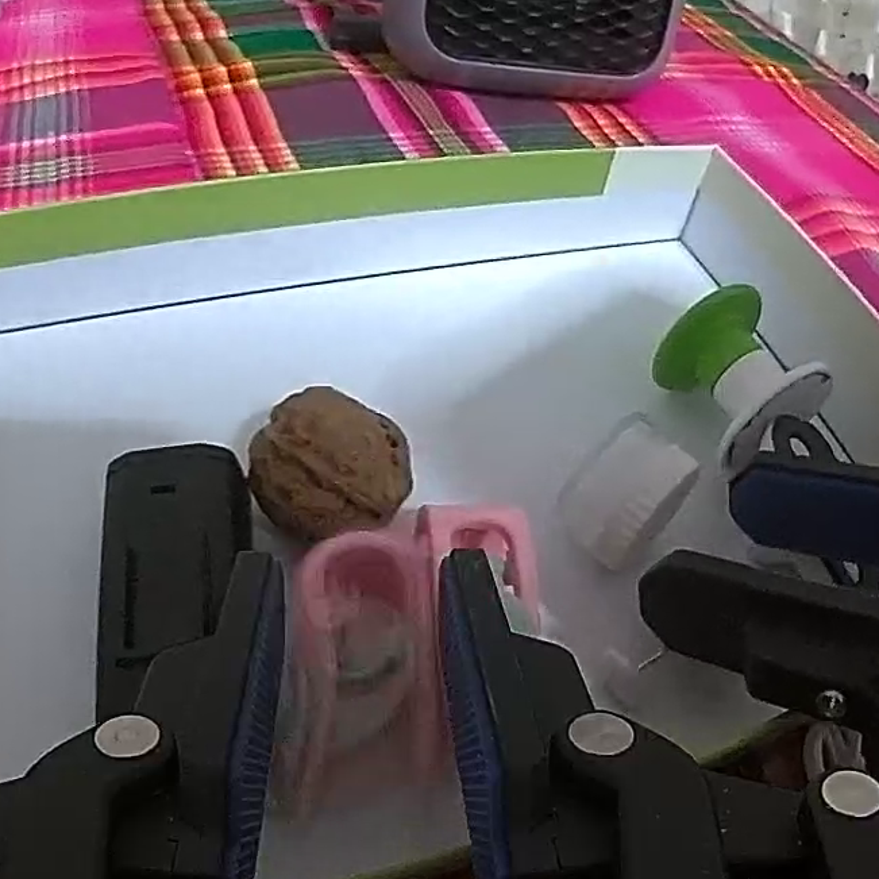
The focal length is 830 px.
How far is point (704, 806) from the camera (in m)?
0.06
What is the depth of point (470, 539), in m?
0.14
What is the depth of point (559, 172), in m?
0.21
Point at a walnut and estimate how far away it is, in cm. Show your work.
Position in the image: (331, 461)
Opposite edges: (248, 480), (407, 441)
Size in pixels = √((407 - 248)² + (480 - 441)²) = 164 px
True size ≈ 3.0 cm
Distance = focal length · true size / size in pixels = 830 · 3.0 / 164 = 15.2 cm
